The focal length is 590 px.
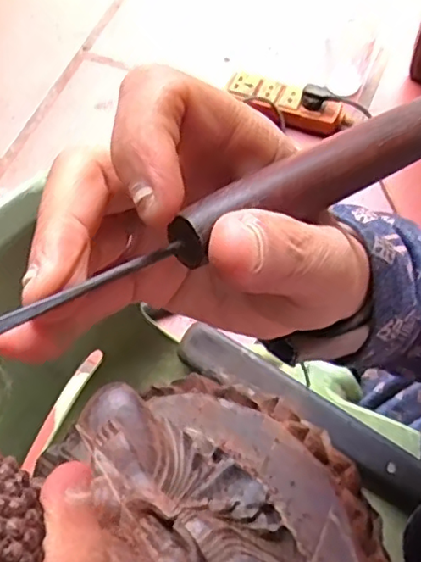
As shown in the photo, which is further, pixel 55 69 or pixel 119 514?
pixel 55 69

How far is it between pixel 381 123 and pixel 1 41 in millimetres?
968

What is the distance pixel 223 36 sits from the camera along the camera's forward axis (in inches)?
39.70

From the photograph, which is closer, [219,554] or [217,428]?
[219,554]

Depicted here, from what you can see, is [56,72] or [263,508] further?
[56,72]

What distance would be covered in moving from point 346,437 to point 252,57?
30.18 inches

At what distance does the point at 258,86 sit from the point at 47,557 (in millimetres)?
832

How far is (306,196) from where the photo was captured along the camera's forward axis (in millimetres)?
166

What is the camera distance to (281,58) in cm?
100.0

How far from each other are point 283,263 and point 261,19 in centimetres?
92.7

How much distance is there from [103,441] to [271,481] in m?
0.108

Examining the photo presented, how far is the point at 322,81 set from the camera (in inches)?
39.60

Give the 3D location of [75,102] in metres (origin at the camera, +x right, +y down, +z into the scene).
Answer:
(-0.228, -0.303, 0.986)

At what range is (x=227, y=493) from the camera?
363mm

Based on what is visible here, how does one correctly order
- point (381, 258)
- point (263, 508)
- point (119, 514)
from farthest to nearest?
point (263, 508) → point (119, 514) → point (381, 258)

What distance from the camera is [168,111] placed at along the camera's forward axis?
142mm

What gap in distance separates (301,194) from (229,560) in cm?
22.5

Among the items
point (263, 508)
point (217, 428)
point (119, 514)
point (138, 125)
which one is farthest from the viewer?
point (217, 428)

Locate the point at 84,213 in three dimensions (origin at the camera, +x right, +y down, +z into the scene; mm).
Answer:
(-31, -17, 145)

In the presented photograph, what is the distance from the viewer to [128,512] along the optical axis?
1.027ft

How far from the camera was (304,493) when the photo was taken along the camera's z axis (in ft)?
1.204

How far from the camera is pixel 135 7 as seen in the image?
1025mm

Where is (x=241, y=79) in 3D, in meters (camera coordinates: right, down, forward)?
(0.049, -0.313, 0.902)
